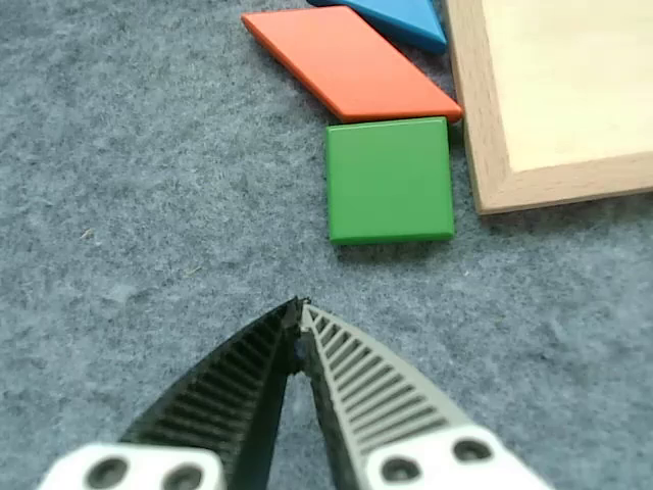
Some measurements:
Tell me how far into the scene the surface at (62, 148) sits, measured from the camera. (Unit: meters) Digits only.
0.159
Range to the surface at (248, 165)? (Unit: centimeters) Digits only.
14.8
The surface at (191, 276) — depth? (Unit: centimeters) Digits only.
14.6
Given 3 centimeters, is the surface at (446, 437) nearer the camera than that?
No
